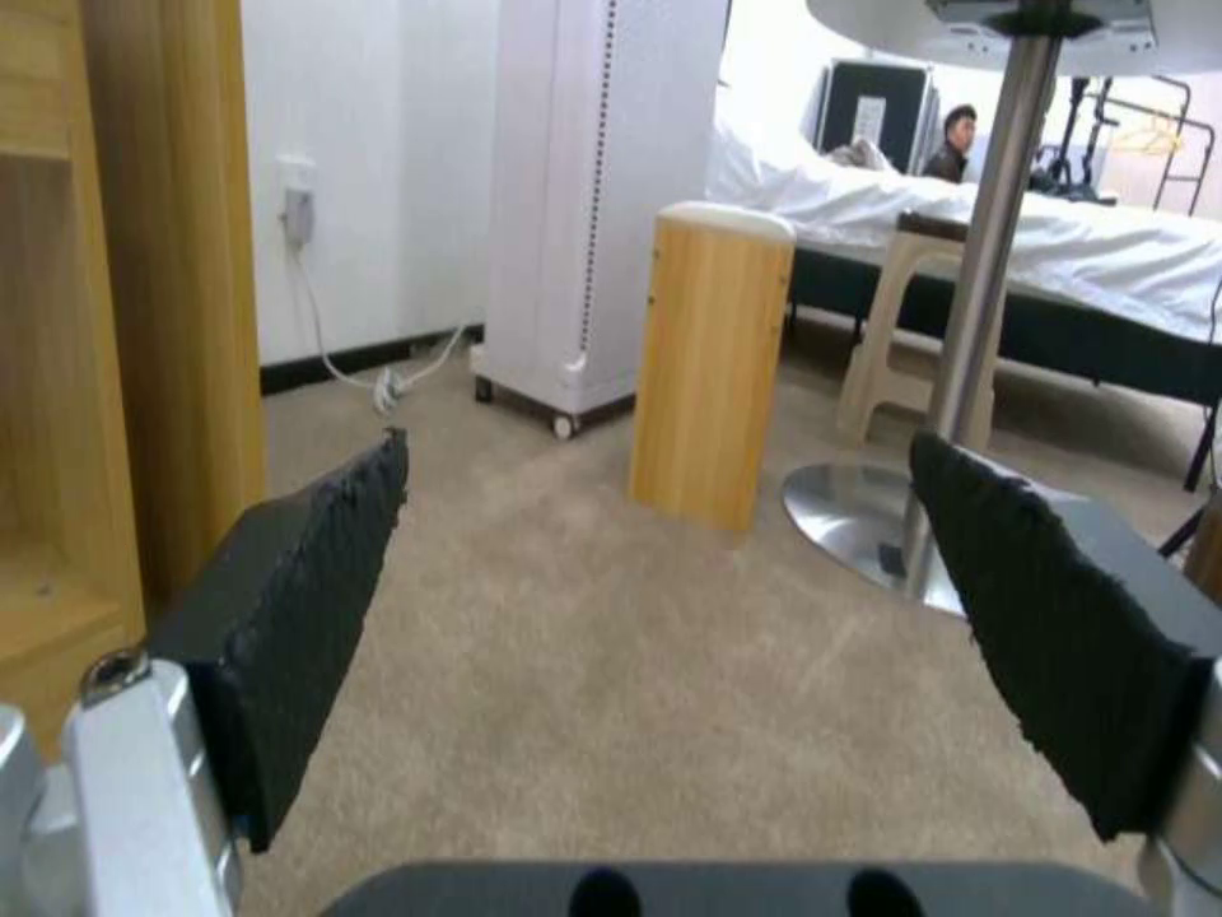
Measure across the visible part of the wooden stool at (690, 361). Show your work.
Physical size ≈ 23.3 cm
Edge pixels: (642, 355), (775, 374)
Size in pixels = √((775 - 642)² + (374 - 355)²) = 134 px
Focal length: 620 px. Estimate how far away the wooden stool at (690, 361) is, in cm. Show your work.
Depth = focal length × physical size / size in pixels = 620 × 23.3 / 134 = 107.8 cm
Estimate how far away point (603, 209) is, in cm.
133.2
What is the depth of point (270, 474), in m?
1.09
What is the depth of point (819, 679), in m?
0.84
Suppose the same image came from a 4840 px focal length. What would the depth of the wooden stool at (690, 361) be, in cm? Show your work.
Depth = focal length × physical size / size in pixels = 4840 × 23.3 / 134 = 841.6 cm
